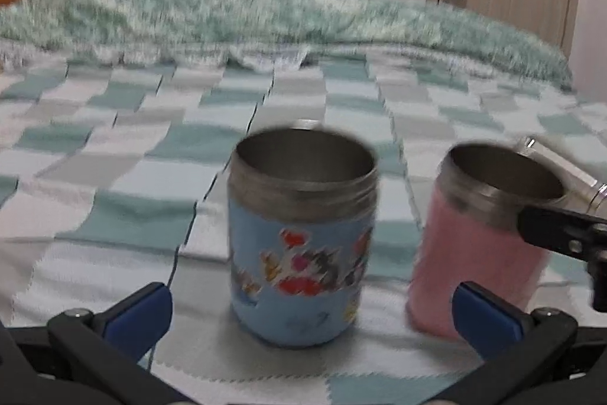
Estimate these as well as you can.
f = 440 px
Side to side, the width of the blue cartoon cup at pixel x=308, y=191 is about 7 cm.
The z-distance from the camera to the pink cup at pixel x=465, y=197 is 22 cm.
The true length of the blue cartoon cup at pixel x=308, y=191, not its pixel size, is 13 cm.
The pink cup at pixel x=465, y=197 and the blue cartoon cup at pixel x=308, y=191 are 8 cm apart.
